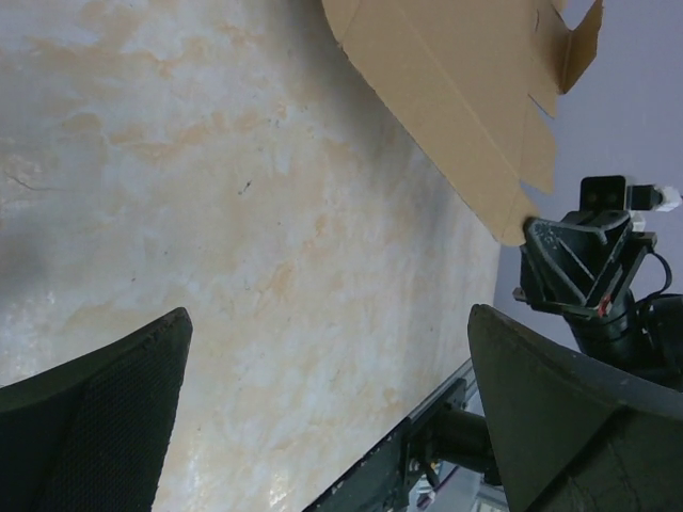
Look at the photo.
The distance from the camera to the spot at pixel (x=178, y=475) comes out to 22 cm.
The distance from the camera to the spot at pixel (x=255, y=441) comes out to 27 cm.
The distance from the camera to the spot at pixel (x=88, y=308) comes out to 17 cm.
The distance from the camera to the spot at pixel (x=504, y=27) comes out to 35 cm.
